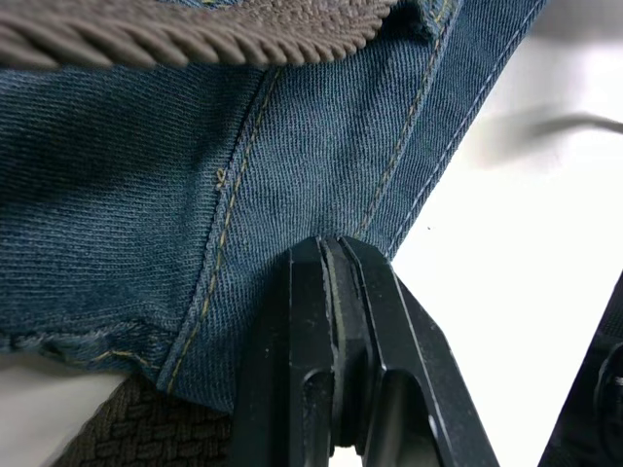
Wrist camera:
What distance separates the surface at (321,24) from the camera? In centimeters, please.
The surface at (321,24) sits about 8.1 cm away.
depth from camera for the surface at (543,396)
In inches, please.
That's 5.9 in.
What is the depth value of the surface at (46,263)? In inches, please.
Its depth is about 2.6 in.
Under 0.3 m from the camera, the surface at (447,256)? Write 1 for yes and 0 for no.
1
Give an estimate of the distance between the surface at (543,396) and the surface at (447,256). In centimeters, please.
Around 7.9 cm, point to point.
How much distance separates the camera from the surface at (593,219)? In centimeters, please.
Maybe 16.1 cm.
